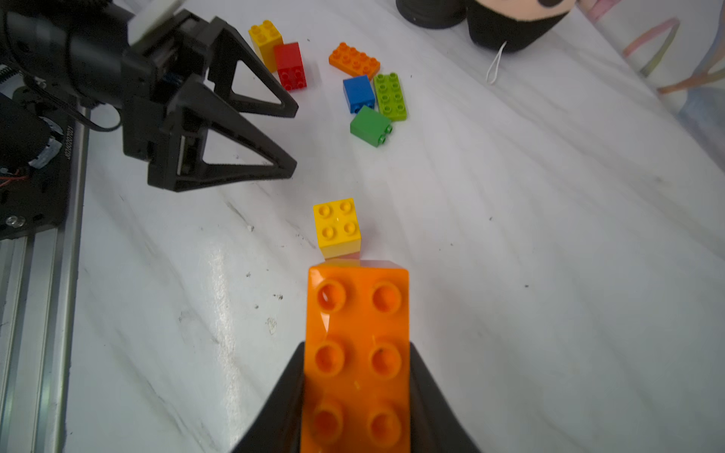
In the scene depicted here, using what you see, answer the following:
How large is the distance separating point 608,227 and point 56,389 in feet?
1.785

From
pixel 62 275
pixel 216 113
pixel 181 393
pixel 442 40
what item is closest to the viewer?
pixel 216 113

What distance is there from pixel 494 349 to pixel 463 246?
0.091m

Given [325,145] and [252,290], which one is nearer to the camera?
[252,290]

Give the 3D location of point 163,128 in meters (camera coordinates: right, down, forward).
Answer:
(-0.102, -0.044, 0.135)

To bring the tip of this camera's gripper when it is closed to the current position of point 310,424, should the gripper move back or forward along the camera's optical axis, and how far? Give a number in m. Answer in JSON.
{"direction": "back", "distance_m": 0.027}

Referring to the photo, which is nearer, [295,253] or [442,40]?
[295,253]

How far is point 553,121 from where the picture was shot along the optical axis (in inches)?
12.31

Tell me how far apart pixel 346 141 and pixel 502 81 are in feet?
0.733

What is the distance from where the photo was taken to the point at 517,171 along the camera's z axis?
289 mm

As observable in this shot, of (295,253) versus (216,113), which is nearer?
(216,113)

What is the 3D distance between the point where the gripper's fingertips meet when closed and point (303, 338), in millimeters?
154

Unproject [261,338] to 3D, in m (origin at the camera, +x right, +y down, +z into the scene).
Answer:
(-0.085, 0.104, 0.232)

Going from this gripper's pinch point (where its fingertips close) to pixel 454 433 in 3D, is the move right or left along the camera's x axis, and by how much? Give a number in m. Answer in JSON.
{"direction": "right", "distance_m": 0.024}

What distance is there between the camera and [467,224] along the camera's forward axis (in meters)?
0.268

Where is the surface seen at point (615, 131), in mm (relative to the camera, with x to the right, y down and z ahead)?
(319, -96, 308)

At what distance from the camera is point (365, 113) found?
0.298 m

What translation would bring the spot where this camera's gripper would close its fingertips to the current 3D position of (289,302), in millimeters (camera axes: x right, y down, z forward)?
(-62, 26, 147)

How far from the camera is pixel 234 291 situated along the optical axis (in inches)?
9.69

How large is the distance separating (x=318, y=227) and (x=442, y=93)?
253mm

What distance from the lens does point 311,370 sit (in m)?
0.071

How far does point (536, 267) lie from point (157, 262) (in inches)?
15.00

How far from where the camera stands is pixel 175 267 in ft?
0.834

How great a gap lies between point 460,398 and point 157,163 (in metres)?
0.277

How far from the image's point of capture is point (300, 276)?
251 millimetres

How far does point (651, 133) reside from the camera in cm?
30.7

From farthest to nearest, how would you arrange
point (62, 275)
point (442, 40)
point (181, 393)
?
point (442, 40), point (62, 275), point (181, 393)
